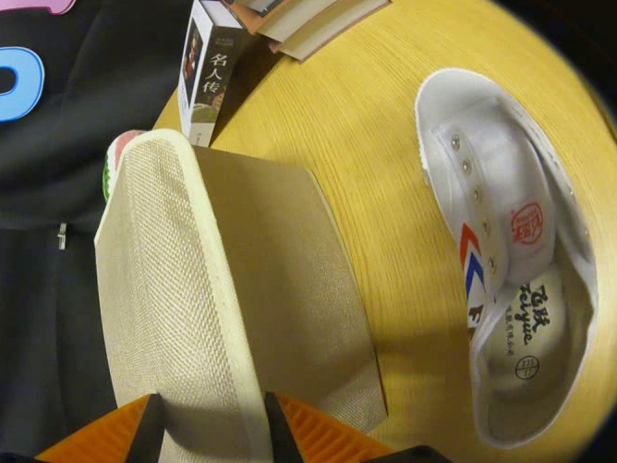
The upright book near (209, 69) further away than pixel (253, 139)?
no

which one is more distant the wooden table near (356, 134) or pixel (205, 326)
wooden table near (356, 134)

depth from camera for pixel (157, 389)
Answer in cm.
11.9

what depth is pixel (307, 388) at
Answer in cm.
16.2

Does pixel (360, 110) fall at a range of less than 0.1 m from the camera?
no

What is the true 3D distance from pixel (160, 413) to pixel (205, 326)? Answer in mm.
61

